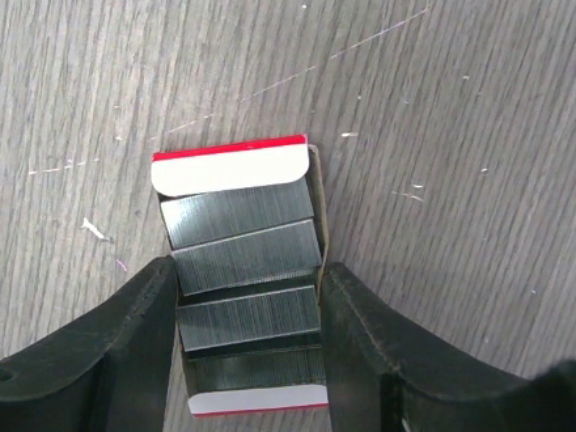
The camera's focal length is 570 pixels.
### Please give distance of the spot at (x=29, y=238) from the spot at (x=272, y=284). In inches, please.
2.7 in

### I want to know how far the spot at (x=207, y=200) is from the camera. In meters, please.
0.137 m

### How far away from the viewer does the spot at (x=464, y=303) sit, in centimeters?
15.4 cm

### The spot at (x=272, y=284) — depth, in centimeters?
14.3 cm

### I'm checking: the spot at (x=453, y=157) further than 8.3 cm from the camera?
yes

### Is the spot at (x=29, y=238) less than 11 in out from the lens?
yes

